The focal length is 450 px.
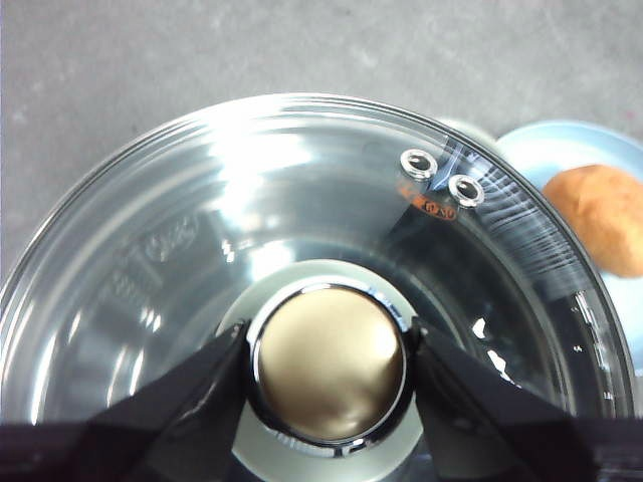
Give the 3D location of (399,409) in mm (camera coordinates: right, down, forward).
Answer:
(17, 41, 113)

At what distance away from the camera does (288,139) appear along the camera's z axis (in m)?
0.19

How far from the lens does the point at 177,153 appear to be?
0.602 feet

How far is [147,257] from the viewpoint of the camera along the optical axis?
190 millimetres

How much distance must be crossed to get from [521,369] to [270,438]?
113 millimetres

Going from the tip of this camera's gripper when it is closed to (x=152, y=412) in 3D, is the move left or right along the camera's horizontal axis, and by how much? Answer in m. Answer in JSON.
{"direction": "left", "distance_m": 0.032}

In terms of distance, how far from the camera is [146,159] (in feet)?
0.59

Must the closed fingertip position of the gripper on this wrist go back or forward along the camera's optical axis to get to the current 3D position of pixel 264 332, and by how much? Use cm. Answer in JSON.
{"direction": "back", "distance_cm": 1.8}

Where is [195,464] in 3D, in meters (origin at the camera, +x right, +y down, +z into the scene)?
(-0.028, 0.046, 0.095)

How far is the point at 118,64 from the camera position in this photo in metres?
0.39

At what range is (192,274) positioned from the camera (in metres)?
0.20

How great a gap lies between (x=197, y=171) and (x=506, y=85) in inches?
13.38

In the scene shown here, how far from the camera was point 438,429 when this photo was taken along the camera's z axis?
0.364ft

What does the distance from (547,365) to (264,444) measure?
120 millimetres

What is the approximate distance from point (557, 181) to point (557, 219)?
0.18 meters

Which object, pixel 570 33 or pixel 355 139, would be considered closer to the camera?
pixel 355 139

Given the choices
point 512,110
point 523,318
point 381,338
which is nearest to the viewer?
point 381,338

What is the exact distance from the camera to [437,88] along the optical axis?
415 millimetres

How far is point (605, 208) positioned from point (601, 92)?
0.17m

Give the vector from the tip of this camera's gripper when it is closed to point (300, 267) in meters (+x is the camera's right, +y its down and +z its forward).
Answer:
(-0.008, -0.019, 0.004)

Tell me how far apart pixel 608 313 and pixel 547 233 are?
38 mm

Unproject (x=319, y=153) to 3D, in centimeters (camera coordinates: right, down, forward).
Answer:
(-0.4, -3.8, 19.6)

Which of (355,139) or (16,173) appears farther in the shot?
(16,173)

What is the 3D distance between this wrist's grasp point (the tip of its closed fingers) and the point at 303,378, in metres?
0.02

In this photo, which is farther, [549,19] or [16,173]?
[549,19]

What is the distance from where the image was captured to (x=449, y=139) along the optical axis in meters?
0.20

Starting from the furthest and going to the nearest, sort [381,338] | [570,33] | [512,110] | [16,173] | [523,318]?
[570,33] > [512,110] > [16,173] > [523,318] > [381,338]
